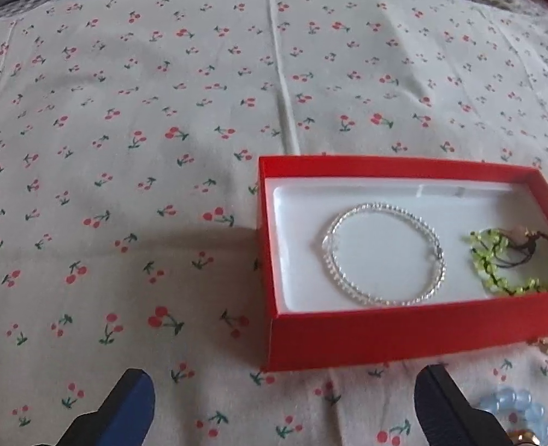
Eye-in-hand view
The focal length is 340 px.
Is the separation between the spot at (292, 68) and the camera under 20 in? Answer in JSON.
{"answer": true}
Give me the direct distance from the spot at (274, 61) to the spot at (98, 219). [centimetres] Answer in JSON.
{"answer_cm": 22.1}
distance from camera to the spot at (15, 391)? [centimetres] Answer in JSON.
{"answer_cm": 16.5}
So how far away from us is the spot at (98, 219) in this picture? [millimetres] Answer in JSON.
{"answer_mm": 240}
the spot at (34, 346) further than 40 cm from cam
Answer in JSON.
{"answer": false}
